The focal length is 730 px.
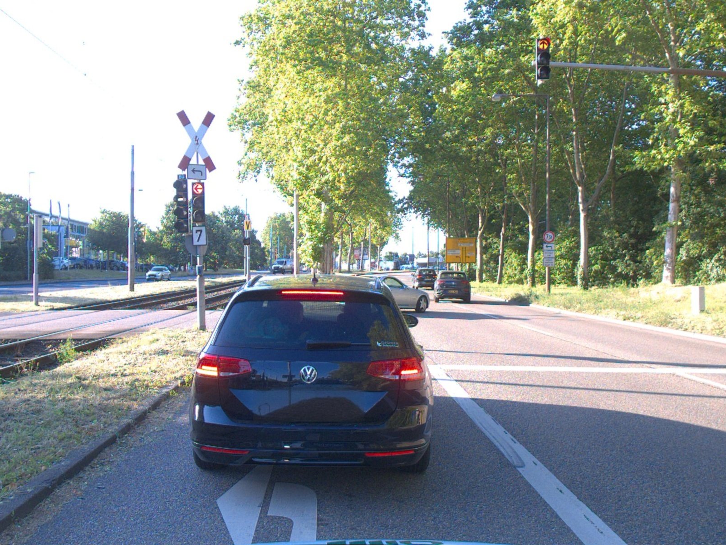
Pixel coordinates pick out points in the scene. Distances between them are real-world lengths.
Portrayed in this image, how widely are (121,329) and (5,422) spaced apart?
36.3 ft

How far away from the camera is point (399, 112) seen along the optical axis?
35.7 m

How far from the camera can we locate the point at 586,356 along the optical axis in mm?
13548

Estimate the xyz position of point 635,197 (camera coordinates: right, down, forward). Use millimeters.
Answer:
(19506, -5096, 52833)

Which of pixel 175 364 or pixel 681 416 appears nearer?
pixel 681 416

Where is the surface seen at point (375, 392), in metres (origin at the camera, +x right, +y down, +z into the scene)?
(0.08, 0.74, 4.75)

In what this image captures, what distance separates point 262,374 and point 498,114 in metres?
42.8

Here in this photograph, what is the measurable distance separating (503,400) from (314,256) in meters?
32.1

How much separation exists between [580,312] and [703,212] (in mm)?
11937

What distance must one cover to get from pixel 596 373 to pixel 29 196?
6822 centimetres

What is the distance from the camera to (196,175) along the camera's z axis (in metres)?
15.3

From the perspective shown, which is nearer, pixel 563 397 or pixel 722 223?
pixel 563 397

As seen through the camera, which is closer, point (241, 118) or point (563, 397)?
point (563, 397)

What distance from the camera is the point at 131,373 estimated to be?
961 cm

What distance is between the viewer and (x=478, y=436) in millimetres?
7024

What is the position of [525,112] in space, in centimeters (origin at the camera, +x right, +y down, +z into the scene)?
(1220, -1146, 5534)

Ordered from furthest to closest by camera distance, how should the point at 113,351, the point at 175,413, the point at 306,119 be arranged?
the point at 306,119, the point at 113,351, the point at 175,413

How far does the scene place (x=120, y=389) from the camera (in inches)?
323

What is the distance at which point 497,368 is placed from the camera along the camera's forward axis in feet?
37.9

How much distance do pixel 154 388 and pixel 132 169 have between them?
3609cm

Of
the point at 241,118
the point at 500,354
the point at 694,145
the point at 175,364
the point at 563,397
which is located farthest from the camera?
the point at 241,118

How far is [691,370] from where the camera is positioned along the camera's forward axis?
11.8 m

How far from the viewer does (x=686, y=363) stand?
12.8m
